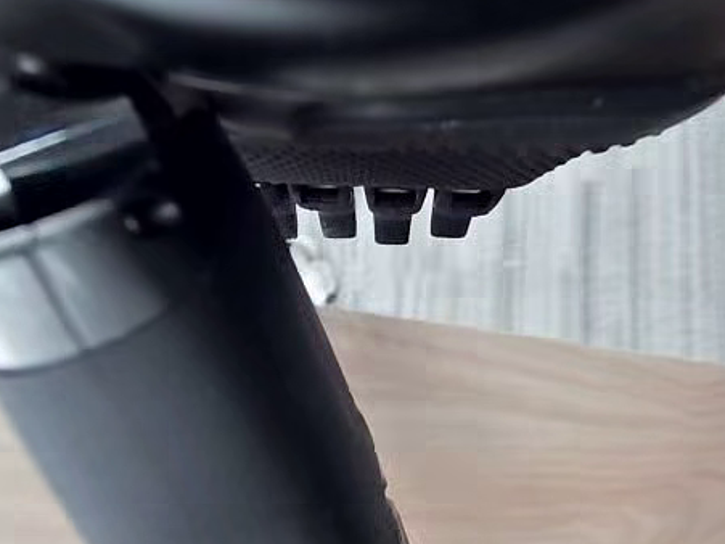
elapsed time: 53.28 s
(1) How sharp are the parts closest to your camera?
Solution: Mostly blurry
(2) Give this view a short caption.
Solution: Black hardware above a pale wooden surface
(3) How far into the scene is the point located at column 584, row 498, counting from the camera? (in metres)
Solution: 0.215 m
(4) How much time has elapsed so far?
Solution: 53.28 s
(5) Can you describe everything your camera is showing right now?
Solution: A dark cylindrical part with a silvery band fills the lower left, and a large black rounded shape with a row of small blocky teeth hangs across the top. Behind them is a light wood-grained surface, with a pale grey, vertically streaked area beyond it.
